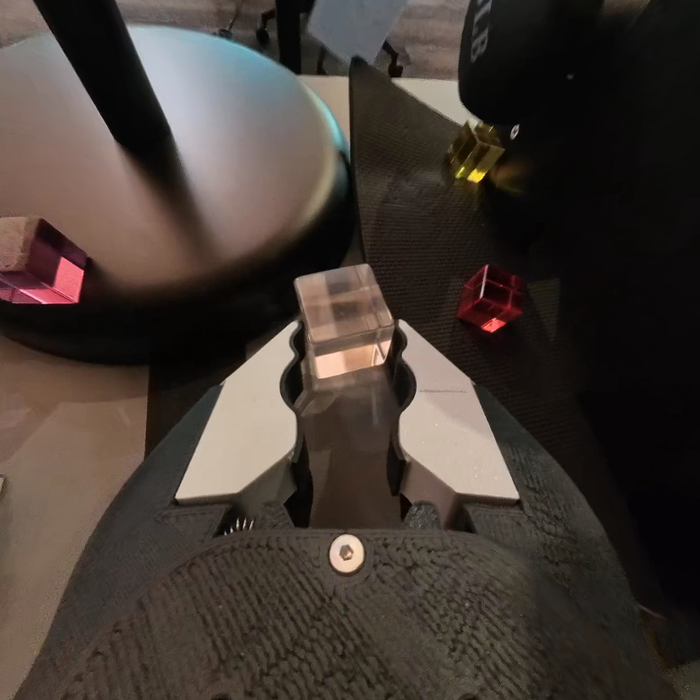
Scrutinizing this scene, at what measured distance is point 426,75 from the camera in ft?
4.976

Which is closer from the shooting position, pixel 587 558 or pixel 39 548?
pixel 587 558

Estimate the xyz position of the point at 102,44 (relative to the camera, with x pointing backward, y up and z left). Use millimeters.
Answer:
(-123, 128, 103)

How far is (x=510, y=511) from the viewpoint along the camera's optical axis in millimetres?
60

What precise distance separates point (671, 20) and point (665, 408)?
0.515 ft

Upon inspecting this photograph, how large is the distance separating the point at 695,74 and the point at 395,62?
1830 mm

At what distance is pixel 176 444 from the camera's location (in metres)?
0.075

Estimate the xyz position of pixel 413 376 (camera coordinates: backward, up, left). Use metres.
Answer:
(-0.097, -0.009, -0.021)

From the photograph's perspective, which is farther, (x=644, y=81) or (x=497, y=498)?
(x=644, y=81)

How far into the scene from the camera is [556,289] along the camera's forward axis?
0.198 metres

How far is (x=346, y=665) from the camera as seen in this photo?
0.039 metres

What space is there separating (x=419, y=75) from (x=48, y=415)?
204.8 cm

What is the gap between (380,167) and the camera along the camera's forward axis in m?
0.193

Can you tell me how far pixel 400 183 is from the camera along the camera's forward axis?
198mm

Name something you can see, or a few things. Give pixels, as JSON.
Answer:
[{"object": "clear cube", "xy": [342, 322]}]

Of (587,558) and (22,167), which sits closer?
(587,558)

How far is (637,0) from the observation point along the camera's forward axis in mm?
126

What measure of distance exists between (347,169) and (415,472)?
0.602ft
